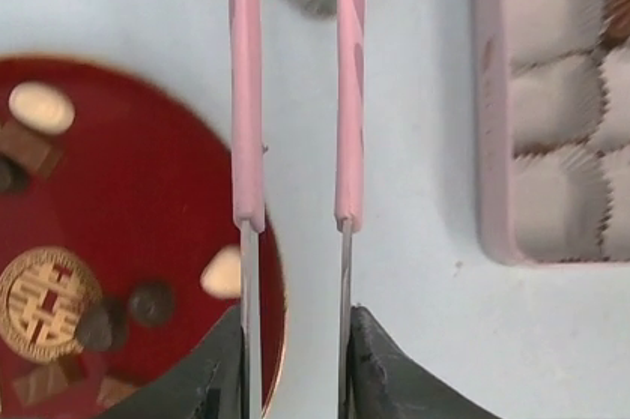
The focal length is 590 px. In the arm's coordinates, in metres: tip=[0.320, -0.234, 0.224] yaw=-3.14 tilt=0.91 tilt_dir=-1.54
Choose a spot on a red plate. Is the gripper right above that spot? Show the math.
Red plate: at (136, 198)
Where the gripper would land: (316, 287)
Gap right in the picture ≈ -0.111 m
Gap up in the picture ≈ 0.055 m
Picture right, in the arm's axes = (cos(yaw), sin(yaw)) = (cos(-3.14), sin(-3.14)) = (-1.000, -0.002)
Picture up, in the arm's axes = (-sin(yaw), cos(yaw)) = (0.002, -1.000)
Move = gap right × picture right + gap up × picture up = -0.111 × (-1.000, -0.002) + 0.055 × (0.002, -1.000) = (0.111, -0.055) m
New position = tip + move = (0.320, -0.234) + (0.111, -0.055) = (0.431, -0.289) m
Distance to move = √(0.111² + (-0.055)²) = 0.124 m
Lined up (within 0.02 m)? 0.124 ≥ 0.02, so no
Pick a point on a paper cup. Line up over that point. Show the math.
Paper cup: at (560, 186)
Where the gripper would land: (316, 287)
Gap right in the picture ≈ 0.142 m
Gap up in the picture ≈ 0.058 m
Picture right, in the arm's axes = (cos(yaw), sin(yaw)) = (cos(-3.14), sin(-3.14)) = (-1.000, -0.002)
Picture up, in the arm's axes = (-sin(yaw), cos(yaw)) = (0.002, -1.000)
Move = gap right × picture right + gap up × picture up = 0.142 × (-1.000, -0.002) + 0.058 × (0.002, -1.000) = (-0.142, -0.058) m
New position = tip + move = (0.320, -0.234) + (-0.142, -0.058) = (0.178, -0.292) m
Distance to move = √((-0.142)² + (-0.058)²) = 0.153 m
Lined up already (within 0.02 m)? 0.153 ≥ 0.02, so no
